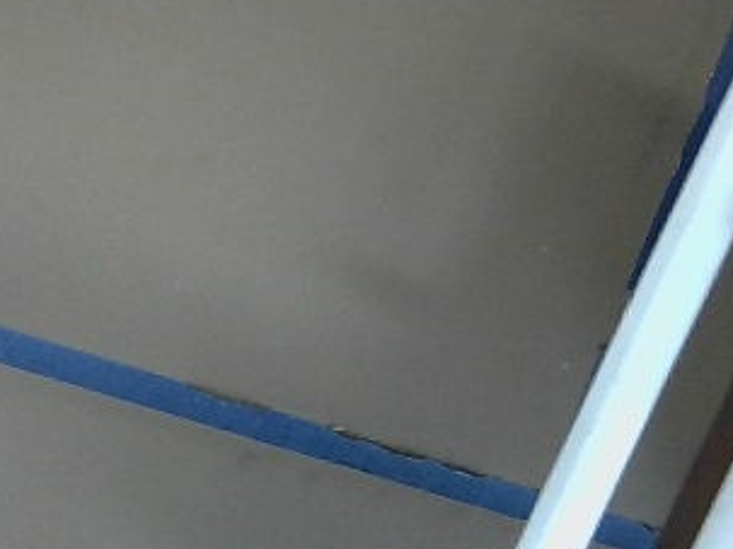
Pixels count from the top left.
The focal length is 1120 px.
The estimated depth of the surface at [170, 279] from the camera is 31.4cm.
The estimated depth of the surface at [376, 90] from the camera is 30.3cm.
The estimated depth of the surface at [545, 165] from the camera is 31.1cm.
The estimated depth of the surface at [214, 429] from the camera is 32.6cm.
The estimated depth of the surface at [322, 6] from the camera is 29.6cm.
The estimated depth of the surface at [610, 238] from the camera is 31.7cm.
